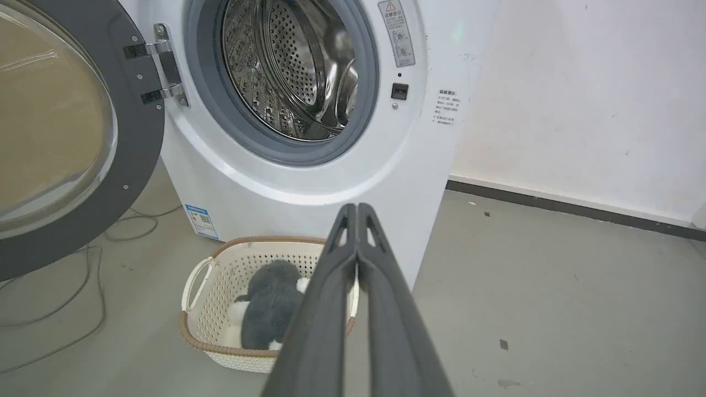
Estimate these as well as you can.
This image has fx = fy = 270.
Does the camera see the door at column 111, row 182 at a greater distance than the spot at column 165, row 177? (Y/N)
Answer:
N.
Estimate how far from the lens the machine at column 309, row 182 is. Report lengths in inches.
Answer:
21.4 in.
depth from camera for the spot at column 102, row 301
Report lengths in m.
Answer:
0.625 m.
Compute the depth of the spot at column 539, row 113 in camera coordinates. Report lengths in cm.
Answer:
78.8 cm.
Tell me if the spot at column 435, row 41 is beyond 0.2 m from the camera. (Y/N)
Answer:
Y.
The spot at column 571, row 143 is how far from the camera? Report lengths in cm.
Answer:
80.8 cm.
